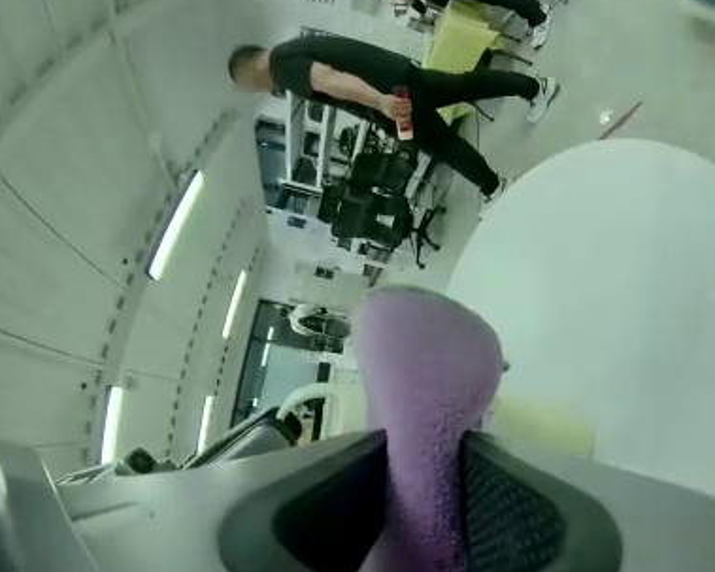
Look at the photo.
Input: For this image, determine the depth of point 629,59. [meters]
Output: 0.68 meters
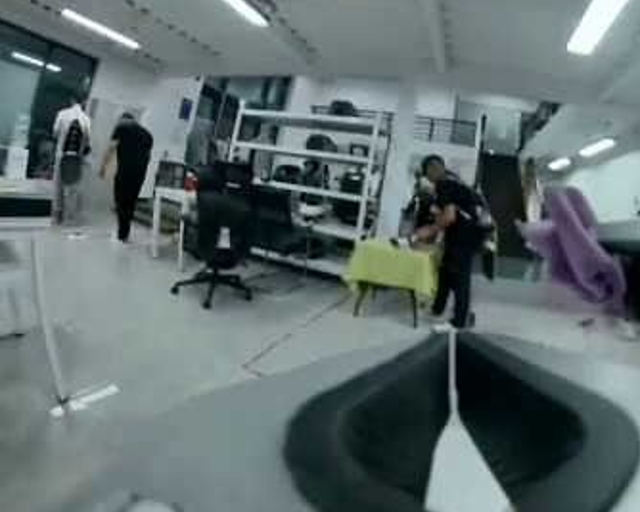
Input: For this image, determine the depth of the yellow-covered table at 388,267. [meters]
Output: 2.47 meters
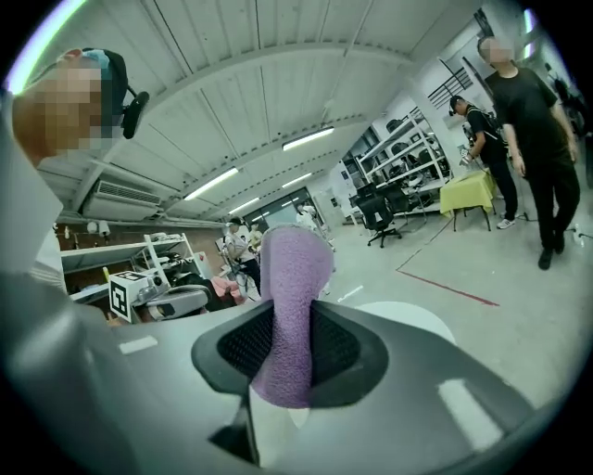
Input: For this image, determine the depth of point 195,167. [meters]
Output: 2.33 meters
